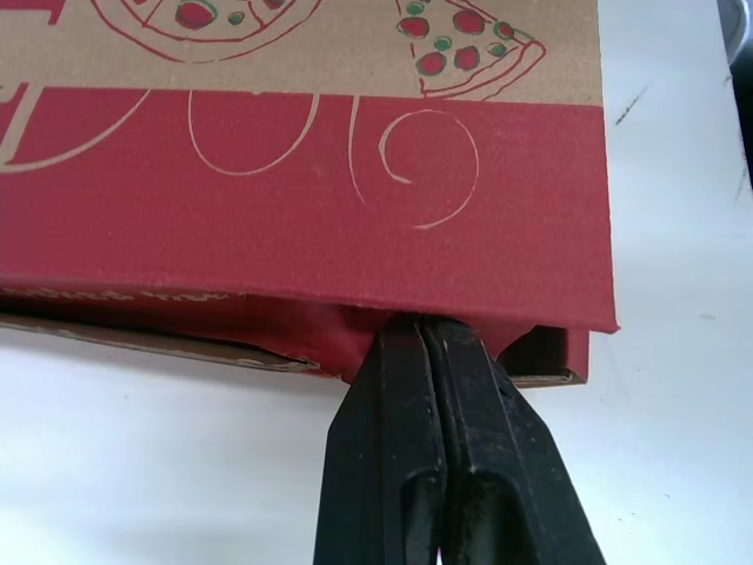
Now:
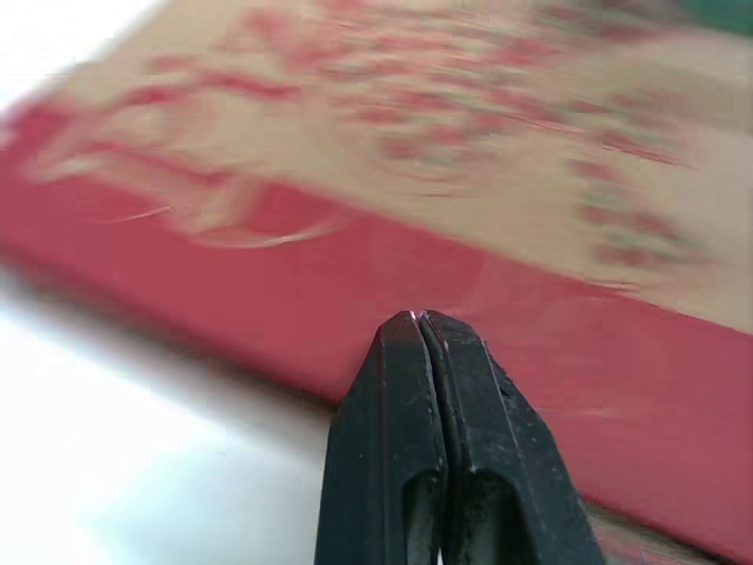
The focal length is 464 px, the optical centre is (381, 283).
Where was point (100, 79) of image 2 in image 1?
out of view
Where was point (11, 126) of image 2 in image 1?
out of view
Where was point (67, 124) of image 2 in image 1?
out of view
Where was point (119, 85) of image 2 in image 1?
out of view
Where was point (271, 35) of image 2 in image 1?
out of view
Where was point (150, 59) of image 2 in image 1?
out of view
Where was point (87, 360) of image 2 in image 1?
out of view
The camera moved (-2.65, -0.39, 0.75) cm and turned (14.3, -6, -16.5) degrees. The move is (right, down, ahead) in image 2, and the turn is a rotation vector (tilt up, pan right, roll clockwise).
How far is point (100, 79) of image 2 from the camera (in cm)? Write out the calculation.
Same point in image 1: out of view, so can't triangulate
Depth by eye ~ 14.7 cm
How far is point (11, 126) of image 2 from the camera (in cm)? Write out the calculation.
Same point in image 1: out of view, so can't triangulate
Depth by eye ~ 13.6 cm
